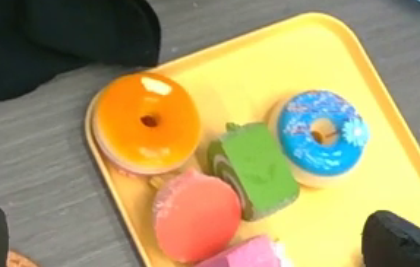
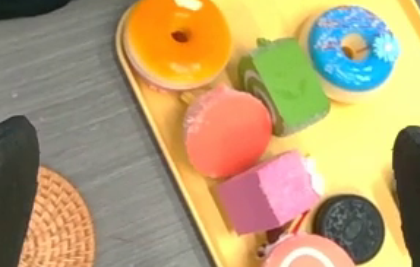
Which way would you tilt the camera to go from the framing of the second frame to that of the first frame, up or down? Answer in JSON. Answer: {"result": "up"}
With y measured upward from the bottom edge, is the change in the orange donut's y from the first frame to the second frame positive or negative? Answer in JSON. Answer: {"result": "positive"}
